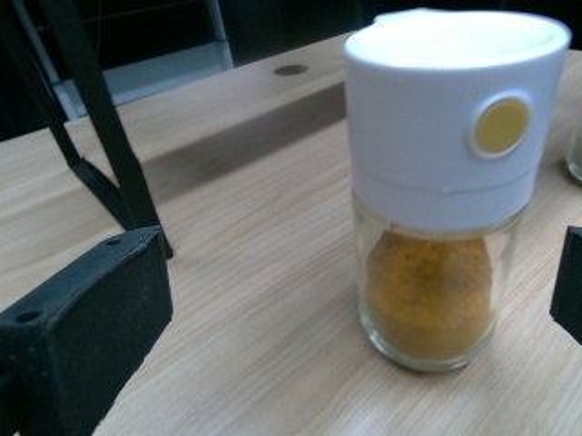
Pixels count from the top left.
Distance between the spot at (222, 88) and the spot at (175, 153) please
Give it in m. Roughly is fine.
Measured in 3D, the distance from the spot at (222, 88) to the spot at (175, 153) is 0.20 m.
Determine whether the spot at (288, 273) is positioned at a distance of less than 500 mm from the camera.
Yes.
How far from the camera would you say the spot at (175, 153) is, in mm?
Seen from the camera, the spot at (175, 153) lies at a depth of 426 mm.
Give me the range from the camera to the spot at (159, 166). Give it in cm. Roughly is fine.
Measured from the camera, the spot at (159, 166) is 41 cm away.
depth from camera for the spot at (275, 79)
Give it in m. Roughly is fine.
The spot at (275, 79) is at a depth of 0.59 m.
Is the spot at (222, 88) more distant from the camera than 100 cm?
No.
